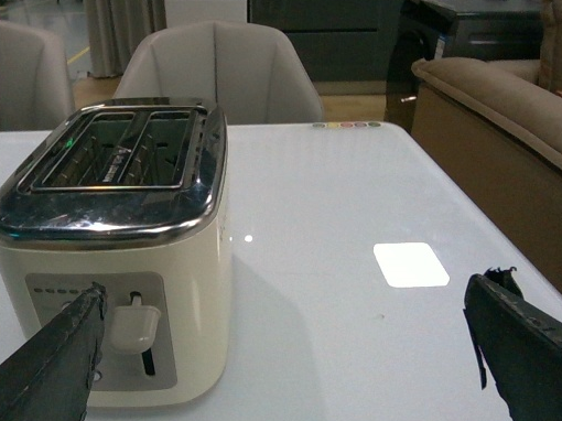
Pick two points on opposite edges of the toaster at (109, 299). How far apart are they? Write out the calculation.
Physical span ≈ 27.1 cm
Edges: (102, 103), (113, 407)
Span in the image = √((113 − 102)² + (407 − 103)²) = 304 px
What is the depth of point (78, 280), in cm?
26.5
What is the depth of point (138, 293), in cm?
27.1
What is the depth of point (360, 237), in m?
0.56
